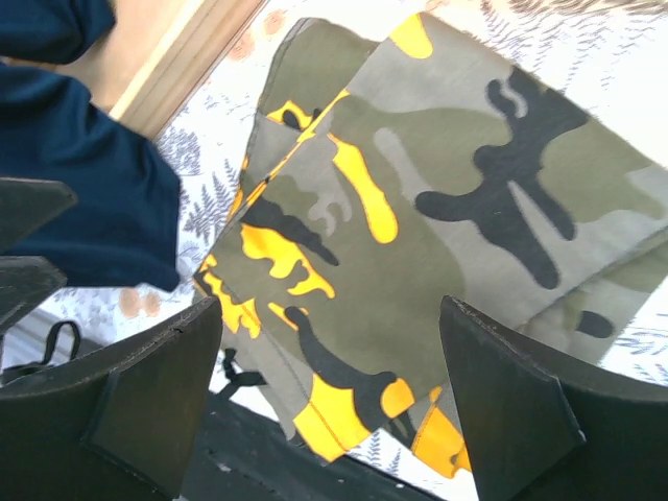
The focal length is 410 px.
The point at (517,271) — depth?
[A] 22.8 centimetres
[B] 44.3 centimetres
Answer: [A] 22.8 centimetres
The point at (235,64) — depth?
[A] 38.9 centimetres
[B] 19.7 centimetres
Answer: [A] 38.9 centimetres
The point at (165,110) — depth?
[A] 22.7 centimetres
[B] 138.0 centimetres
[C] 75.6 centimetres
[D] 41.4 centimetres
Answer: [D] 41.4 centimetres
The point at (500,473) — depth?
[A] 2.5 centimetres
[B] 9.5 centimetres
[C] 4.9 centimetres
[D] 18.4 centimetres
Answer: [B] 9.5 centimetres
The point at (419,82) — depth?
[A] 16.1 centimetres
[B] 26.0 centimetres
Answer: [B] 26.0 centimetres
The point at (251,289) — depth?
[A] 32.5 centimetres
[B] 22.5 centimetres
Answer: [A] 32.5 centimetres
